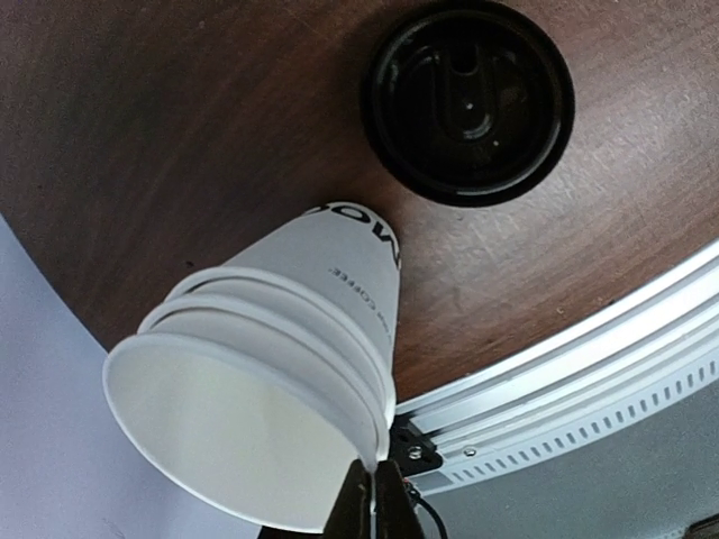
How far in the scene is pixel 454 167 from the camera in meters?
0.160

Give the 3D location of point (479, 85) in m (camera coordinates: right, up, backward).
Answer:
(0.048, 0.086, -0.147)

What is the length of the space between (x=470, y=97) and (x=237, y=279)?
4.90 inches

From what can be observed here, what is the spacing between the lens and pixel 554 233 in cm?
19.2

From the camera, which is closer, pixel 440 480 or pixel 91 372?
pixel 440 480

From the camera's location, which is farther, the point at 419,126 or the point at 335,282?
the point at 419,126

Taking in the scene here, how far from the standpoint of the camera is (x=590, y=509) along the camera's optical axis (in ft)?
1.038

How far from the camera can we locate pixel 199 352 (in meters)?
0.076

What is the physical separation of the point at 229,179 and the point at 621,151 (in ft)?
0.736

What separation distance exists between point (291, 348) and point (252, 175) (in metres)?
0.155

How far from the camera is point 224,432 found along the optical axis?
0.423ft

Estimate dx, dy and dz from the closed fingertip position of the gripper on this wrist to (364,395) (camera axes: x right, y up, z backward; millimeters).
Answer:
(-2, 23, -1)

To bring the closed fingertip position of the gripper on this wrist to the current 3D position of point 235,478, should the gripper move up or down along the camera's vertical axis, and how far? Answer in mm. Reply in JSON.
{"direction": "down", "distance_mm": 20}

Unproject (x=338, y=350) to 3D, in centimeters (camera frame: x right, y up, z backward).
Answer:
(-0.8, -1.8, -9.5)

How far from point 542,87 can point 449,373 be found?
19.1 centimetres

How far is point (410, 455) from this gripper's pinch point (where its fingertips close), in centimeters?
22.7

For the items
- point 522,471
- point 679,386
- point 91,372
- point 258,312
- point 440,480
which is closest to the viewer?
point 258,312

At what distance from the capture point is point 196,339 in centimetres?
7.6

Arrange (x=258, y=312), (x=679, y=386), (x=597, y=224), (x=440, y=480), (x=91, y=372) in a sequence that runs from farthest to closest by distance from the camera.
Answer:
(x=91, y=372) > (x=440, y=480) > (x=679, y=386) > (x=597, y=224) > (x=258, y=312)

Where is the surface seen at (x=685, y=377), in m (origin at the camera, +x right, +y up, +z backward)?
(0.243, -0.075, -0.214)

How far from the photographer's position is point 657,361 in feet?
0.697

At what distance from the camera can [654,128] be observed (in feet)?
0.490

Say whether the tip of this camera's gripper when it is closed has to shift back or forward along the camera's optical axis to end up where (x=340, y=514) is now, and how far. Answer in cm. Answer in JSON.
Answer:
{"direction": "back", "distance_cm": 2.7}

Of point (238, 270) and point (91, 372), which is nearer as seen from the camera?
point (238, 270)

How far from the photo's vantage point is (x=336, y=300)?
0.109 meters

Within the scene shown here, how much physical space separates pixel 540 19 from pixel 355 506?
20.4 cm

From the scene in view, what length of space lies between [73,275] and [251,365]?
34.6 cm
